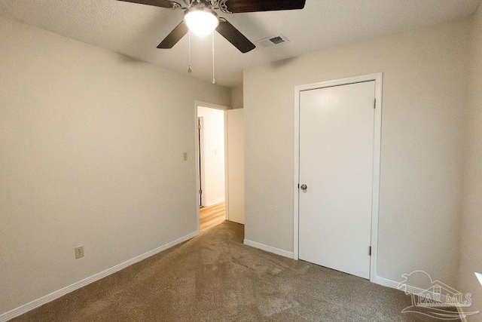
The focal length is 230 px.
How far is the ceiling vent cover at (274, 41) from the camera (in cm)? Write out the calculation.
Endpoints: (258, 44), (286, 37)
Physical span ≈ 27.9 cm
Span in pixels = √((286 - 258)² + (44 - 37)²) = 29 px
Distance = focal length · physical span / span in pixels = 230 · 27.9 / 29 = 221.3 cm
